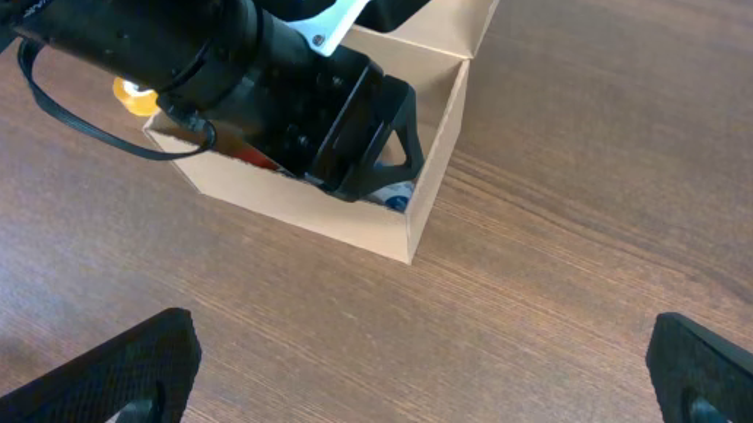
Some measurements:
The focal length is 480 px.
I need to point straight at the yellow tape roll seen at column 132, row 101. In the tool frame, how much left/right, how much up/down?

left by 26.1 cm, then down by 5.5 cm

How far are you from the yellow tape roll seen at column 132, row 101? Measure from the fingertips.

42.0 cm

